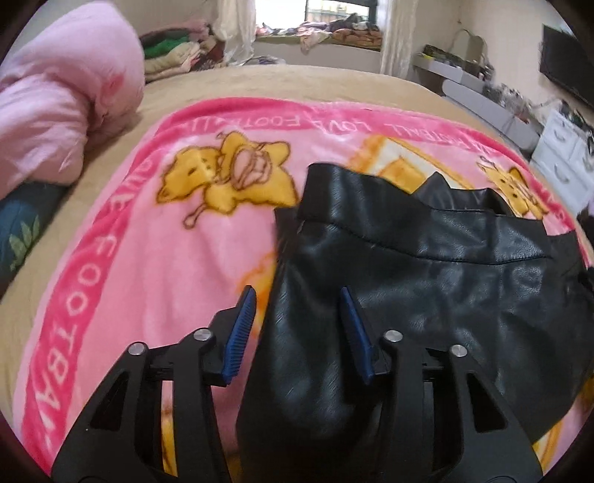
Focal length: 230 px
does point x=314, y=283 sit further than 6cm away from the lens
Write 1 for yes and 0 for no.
1

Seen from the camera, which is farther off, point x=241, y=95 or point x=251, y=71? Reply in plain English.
Point x=251, y=71 is farther.

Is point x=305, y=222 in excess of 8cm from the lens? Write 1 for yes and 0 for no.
1

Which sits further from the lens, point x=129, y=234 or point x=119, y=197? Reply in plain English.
Looks like point x=119, y=197.

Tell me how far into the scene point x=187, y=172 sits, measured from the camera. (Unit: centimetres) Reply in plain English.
It's 28.6cm away.

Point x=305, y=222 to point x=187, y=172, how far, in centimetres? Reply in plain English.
Approximately 22.9cm.

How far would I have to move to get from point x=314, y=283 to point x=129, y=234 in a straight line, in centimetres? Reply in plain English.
It comes to 22.6cm.

